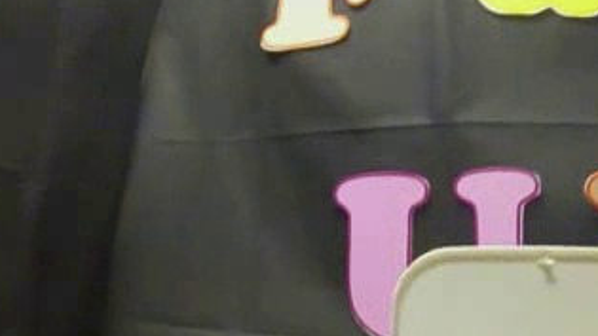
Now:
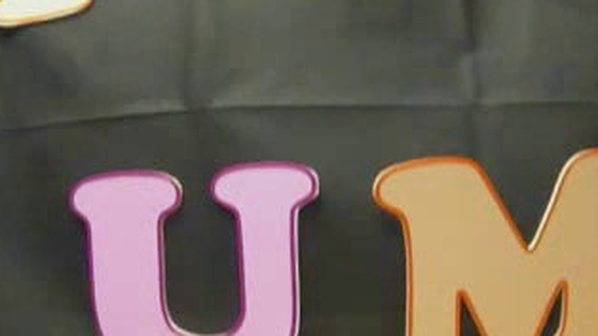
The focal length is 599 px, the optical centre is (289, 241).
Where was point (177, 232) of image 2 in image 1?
[423, 222]
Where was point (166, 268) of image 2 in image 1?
[412, 252]
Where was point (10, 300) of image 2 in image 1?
[276, 276]
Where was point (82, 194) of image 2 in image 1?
[344, 189]
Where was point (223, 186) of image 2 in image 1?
[463, 186]
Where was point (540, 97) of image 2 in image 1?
out of view
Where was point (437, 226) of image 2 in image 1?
out of view
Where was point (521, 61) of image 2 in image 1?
out of view
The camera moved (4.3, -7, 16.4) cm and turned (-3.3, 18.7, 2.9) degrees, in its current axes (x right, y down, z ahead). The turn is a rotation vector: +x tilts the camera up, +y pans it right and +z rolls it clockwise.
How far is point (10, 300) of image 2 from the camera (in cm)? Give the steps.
In image 1: (276, 276)
Lens distortion: too large to triangulate
Estimated depth ≈ 71.4 cm
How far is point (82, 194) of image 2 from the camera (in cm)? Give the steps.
In image 1: (344, 189)
Lens distortion: too large to triangulate
Estimated depth ≈ 69.8 cm
